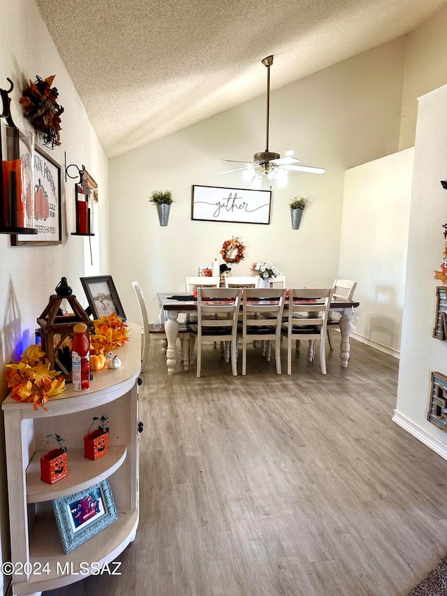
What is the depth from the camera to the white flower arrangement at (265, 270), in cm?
473.4
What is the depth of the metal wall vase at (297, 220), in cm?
598.0
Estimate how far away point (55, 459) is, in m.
1.46
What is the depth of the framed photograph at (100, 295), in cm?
231.8
